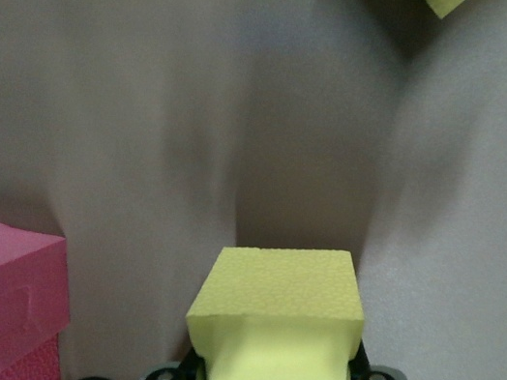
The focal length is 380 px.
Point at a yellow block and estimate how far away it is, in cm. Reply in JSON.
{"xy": [275, 318], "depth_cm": 12.2}
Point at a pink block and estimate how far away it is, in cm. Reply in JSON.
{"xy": [29, 270], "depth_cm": 19.7}
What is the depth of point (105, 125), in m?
0.195
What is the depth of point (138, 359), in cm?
23.3
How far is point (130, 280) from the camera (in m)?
0.219
